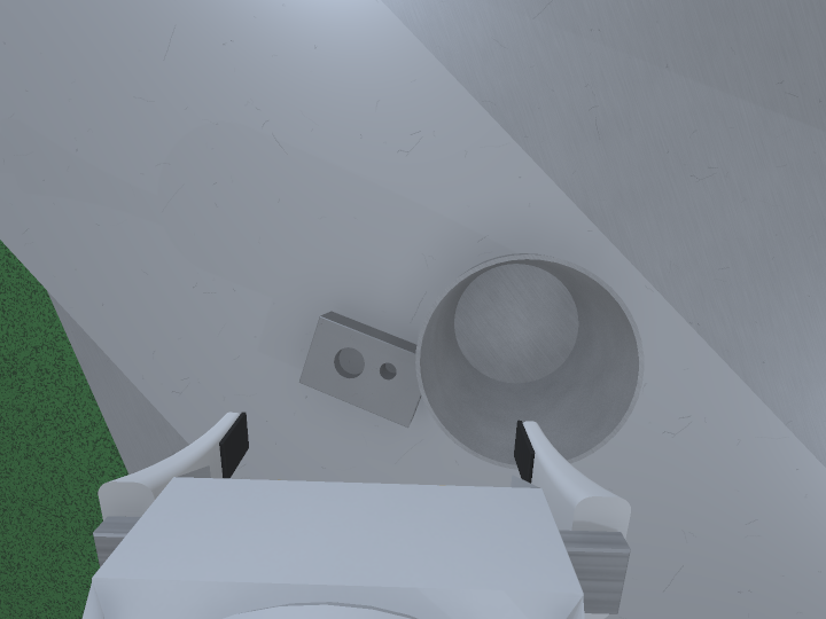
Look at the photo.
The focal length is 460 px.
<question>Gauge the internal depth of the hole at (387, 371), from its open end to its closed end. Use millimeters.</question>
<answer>14</answer>
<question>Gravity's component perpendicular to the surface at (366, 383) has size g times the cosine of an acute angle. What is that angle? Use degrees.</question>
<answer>0</answer>
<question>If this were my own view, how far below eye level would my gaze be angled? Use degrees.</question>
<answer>77</answer>
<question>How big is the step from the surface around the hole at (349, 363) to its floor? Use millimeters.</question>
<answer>9</answer>
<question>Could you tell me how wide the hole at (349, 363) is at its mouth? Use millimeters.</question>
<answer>18</answer>
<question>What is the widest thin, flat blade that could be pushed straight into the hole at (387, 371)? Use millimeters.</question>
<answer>10</answer>
